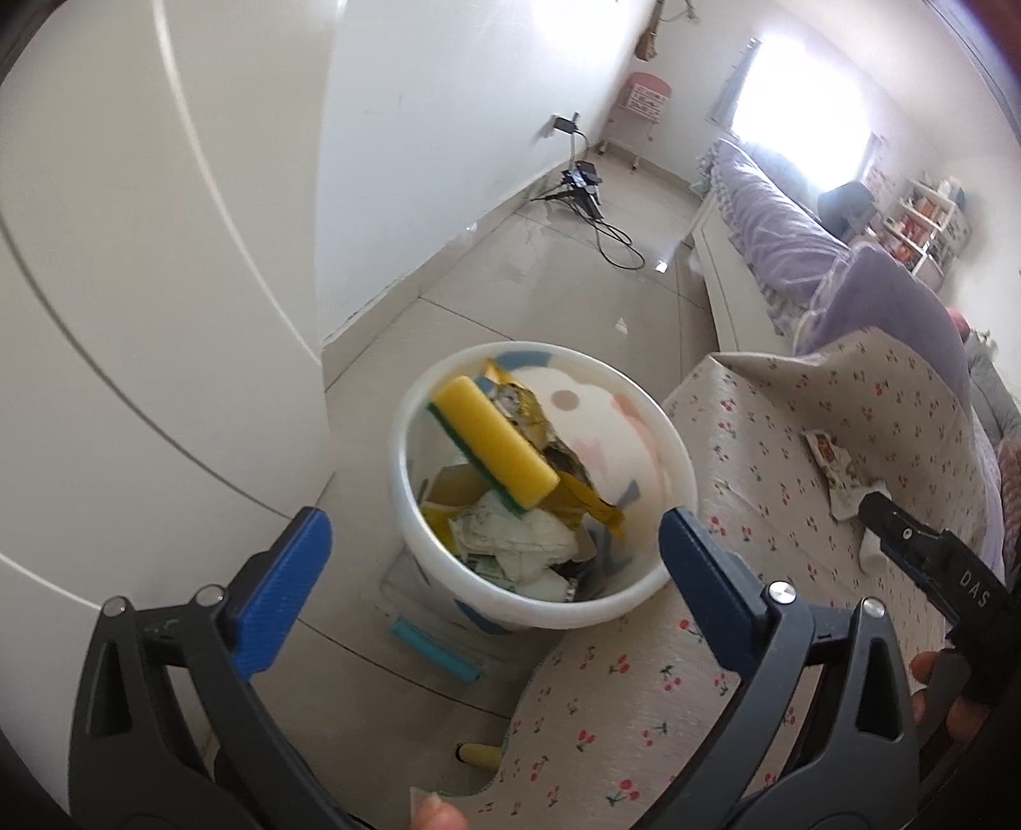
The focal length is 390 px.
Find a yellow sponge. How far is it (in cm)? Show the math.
Location: (512, 465)
Opposite edges: (442, 387), (541, 500)
Apparent size = √((541 − 442)² + (500 − 387)²) = 150 px
Real size ≈ 8.6 cm
Depth = focal length × real size / apparent size = 390 × 8.6 / 150 = 22.4 cm
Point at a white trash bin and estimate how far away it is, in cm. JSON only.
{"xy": [622, 436], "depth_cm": 28.6}
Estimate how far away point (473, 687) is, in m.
0.370
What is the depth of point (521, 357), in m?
0.278
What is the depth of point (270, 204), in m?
0.172
